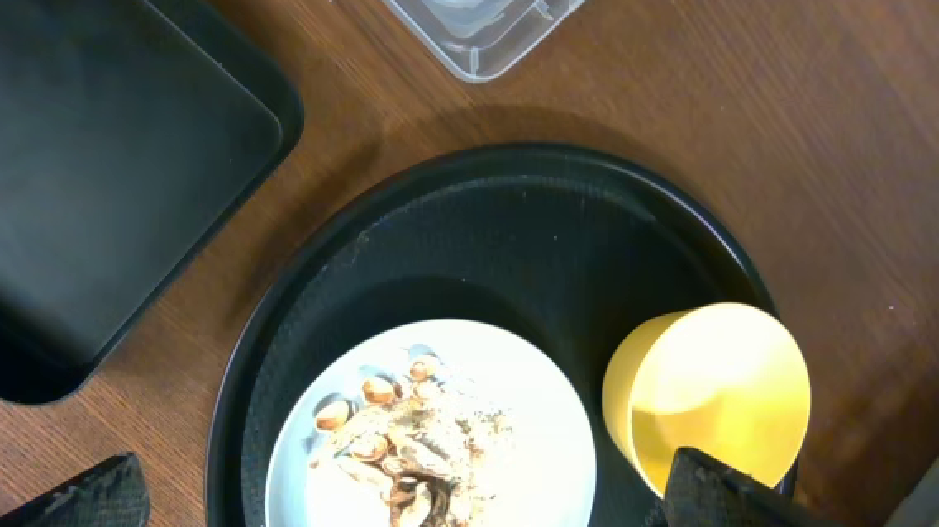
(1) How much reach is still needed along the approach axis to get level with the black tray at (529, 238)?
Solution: 227 mm.
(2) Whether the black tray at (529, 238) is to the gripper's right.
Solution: Yes.
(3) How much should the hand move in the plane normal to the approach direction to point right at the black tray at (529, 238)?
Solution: 70 mm right, then 40 mm down.
